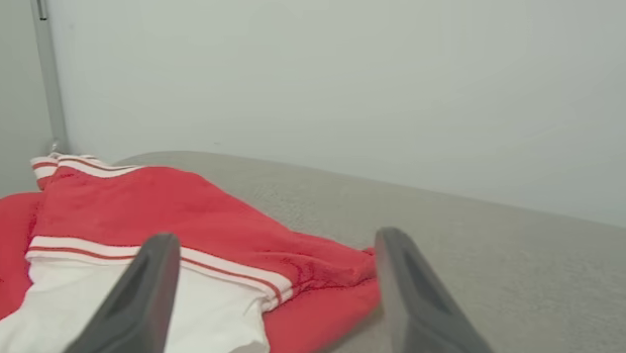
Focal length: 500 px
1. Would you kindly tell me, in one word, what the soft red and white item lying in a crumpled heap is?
Garment
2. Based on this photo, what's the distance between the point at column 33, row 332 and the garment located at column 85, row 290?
3.6 centimeters.
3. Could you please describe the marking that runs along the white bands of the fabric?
A thin red stripe runs along the white bands.
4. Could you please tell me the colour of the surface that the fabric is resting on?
The surface is grey.
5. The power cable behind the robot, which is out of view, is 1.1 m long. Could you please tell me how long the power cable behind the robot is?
It is 1.1 m long.
